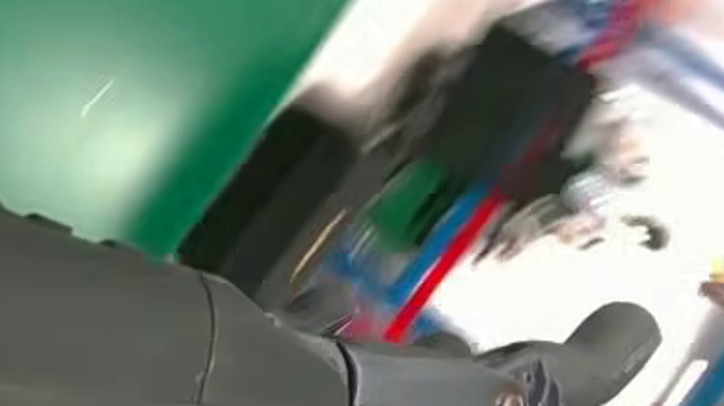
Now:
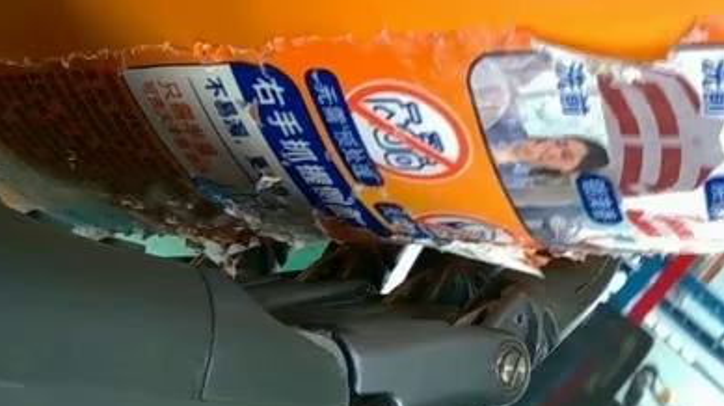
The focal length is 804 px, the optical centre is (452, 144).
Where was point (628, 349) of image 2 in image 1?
[592, 88]
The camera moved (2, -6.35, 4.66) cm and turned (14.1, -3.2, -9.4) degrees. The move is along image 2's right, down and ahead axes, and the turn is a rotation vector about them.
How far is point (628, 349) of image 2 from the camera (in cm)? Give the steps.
Match in image 1: (592, 88)
Lens distortion: small
With the camera's turn undone = (592, 88) rotated by (-14.1, 3.2, 9.4) degrees = (633, 315)
Parallax in y = 315 - 349 = -34 px
Pixels from centre = 315 - 144 = 171 px
Depth = (focal length * move down - pixels from centre * move ahead) / parallax = (804 * (-6.35) - 171 * 4.66) / (-34) = (-5105.4 - 796.86) / (-34) = -5902.26 / (-34) = 173.6 cm
